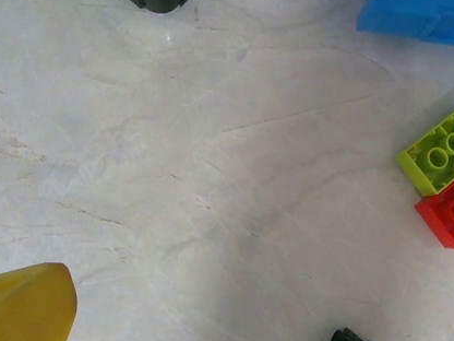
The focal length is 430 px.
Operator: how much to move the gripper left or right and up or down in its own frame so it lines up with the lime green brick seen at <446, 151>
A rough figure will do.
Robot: right 99mm, then down 56mm
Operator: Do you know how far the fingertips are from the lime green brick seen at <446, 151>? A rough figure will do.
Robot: about 195mm
